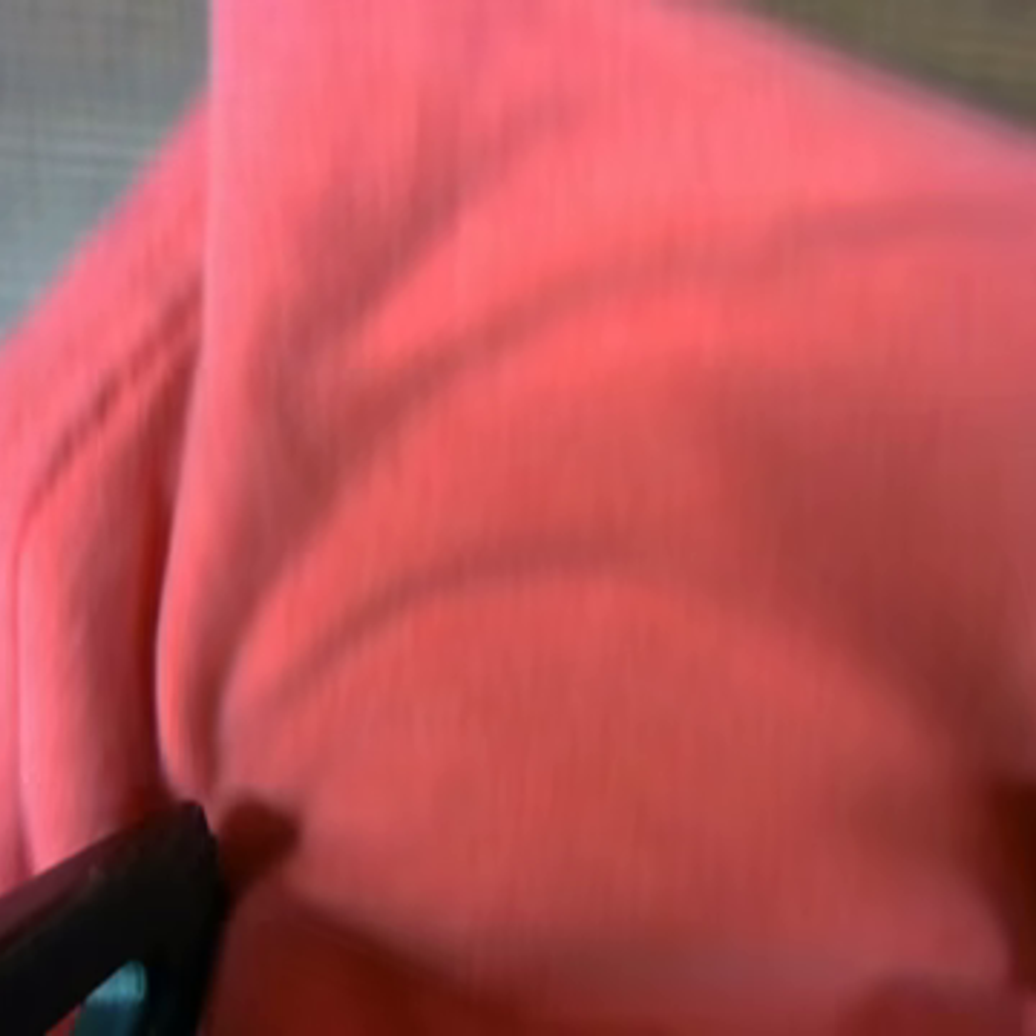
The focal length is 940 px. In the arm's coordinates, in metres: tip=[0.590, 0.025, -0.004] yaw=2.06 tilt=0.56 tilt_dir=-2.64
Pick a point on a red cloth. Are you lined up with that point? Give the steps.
Red cloth: at (692, 476)
Where the gripper would land: (641, 842)
Offset right in the image ≈ 0.005 m
Offset up in the image ≈ 0.039 m
Image right, in the arm's axes = (cos(yaw), sin(yaw)) = (cos(2.06), sin(2.06)) = (-0.470, 0.883)
Image up, in the arm's axes = (-sin(yaw), cos(yaw)) = (-0.883, -0.470)
Move = offset right × image right + offset up × image up = 0.005 × (-0.470, 0.883) + 0.039 × (-0.883, -0.470) = (-0.037, -0.014) m
Target = tip + move = (0.590, 0.025) + (-0.037, -0.014) = (0.553, 0.011) m
Length of the move = √((-0.037)² + (-0.014)²) = 0.040 m
Lined up (within 0.02 m)? 0.040 ≥ 0.02, so no
